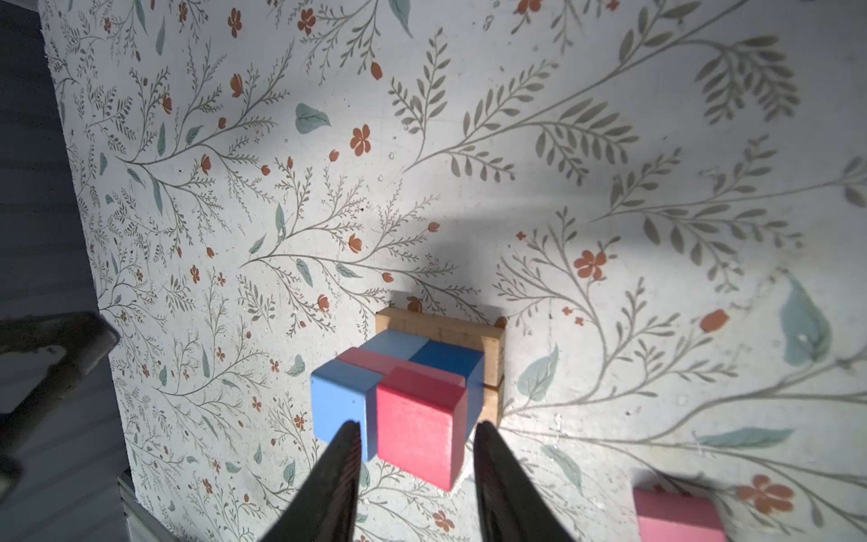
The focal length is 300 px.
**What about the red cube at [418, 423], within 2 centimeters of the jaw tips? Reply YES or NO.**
YES.

